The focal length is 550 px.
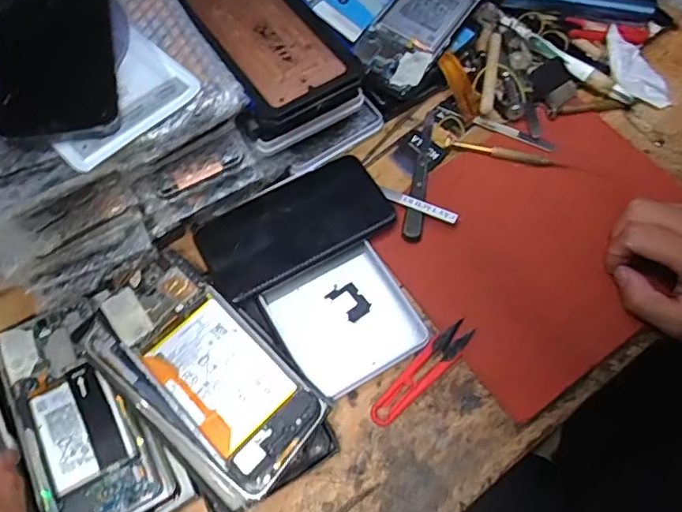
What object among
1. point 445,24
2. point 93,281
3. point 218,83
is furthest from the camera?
point 445,24

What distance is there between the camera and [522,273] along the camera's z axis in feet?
1.459

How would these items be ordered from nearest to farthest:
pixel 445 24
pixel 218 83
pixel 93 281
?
pixel 218 83
pixel 93 281
pixel 445 24

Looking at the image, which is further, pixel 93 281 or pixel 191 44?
pixel 93 281

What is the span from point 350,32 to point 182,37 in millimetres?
189

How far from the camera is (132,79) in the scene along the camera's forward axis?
35.1 cm

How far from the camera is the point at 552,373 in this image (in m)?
0.414

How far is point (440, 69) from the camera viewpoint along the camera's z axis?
489 millimetres

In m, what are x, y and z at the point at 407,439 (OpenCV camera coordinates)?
(0.048, 0.132, 0.401)

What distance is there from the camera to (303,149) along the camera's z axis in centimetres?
47.8

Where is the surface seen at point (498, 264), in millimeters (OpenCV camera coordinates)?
(128, 7, 448)

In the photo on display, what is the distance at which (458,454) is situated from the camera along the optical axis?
0.395m

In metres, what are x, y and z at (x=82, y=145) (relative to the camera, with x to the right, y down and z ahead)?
(-0.155, -0.067, 0.325)

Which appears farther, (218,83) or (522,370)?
(522,370)

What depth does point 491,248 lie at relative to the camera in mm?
452

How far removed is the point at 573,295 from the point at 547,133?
0.154 metres

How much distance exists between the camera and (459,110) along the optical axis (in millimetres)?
503

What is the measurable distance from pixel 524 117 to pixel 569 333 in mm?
199

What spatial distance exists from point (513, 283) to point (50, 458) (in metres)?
0.361

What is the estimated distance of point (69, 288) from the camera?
0.411m

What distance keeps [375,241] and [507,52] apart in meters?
0.235

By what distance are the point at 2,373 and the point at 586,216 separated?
0.469m
